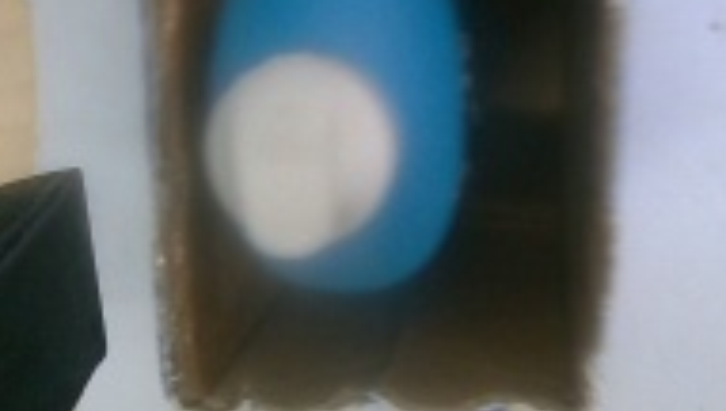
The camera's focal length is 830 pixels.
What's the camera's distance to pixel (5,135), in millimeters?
Close to 386 mm.
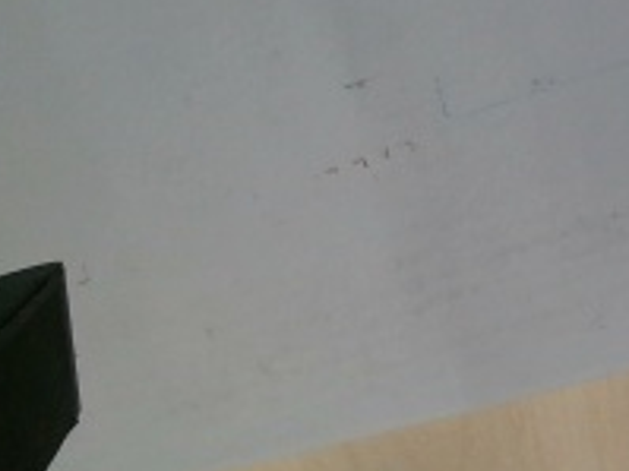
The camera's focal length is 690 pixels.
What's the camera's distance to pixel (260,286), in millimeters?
Close to 270 mm.
